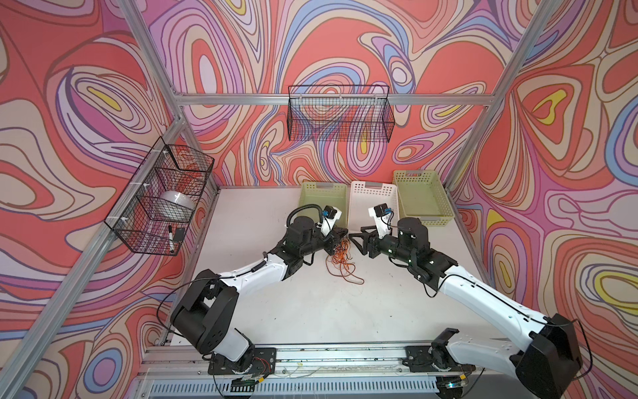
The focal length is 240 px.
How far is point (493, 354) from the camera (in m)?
0.516
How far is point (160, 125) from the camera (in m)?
0.860
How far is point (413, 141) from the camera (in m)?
1.106
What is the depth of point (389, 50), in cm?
83.8
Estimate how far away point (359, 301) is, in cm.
87.3
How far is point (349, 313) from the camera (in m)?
0.851
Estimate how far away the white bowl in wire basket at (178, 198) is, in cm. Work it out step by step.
Opposite edges: (161, 192), (195, 204)
Real size ≈ 11.5 cm
Apparent size = √((195 − 161)² + (204 − 192)²) = 36 px
Distance from the camera = focal length × real size ÷ apparent size = 240 × 11.5 ÷ 36 = 76.7 cm
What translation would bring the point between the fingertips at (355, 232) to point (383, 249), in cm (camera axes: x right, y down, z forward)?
6.4, 3.9, -9.4
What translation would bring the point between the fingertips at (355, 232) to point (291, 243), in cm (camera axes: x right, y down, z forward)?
-18.9, 2.2, -10.2
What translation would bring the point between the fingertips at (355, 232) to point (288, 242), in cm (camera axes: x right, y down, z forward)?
-19.9, 2.0, -9.6
